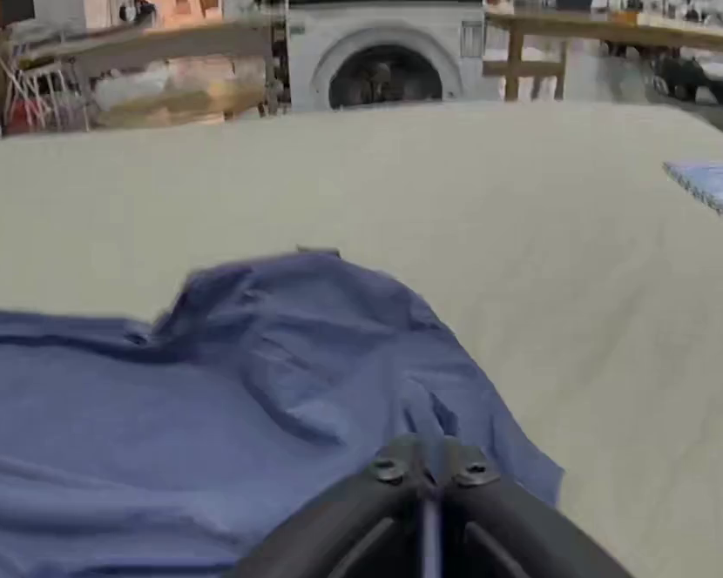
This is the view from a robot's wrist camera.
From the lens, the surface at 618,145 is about 20.9 inches away.
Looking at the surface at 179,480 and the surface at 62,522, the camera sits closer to the surface at 62,522.
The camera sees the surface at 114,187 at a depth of 20.5 inches.
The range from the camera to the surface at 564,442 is 9.8 inches.
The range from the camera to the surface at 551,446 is 9.8 inches.
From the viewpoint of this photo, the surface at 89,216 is 18.7 inches away.
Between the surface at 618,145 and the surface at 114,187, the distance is 23.7 inches.
